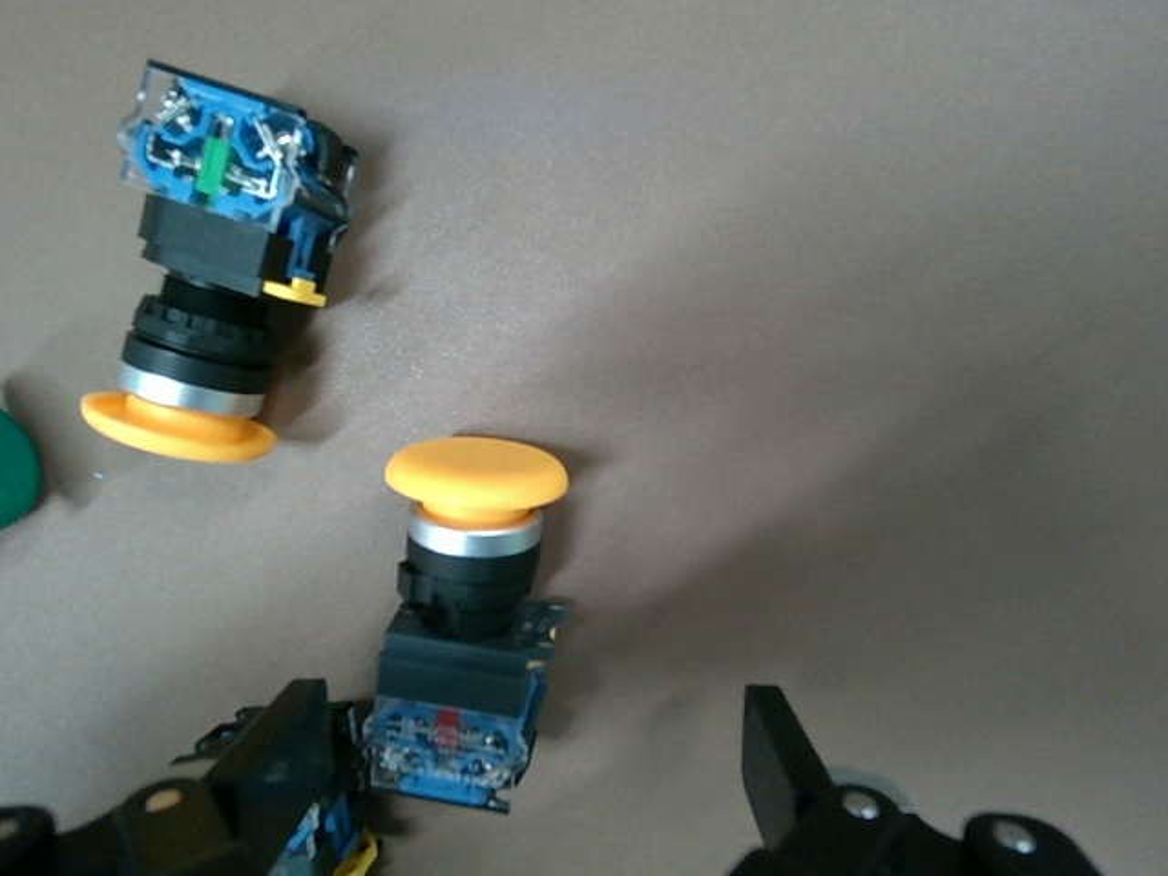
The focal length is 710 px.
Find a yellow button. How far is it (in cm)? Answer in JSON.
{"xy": [471, 482], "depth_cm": 14.3}
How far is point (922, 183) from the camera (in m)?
0.15
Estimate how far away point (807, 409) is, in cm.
16.4
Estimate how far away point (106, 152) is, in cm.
17.2
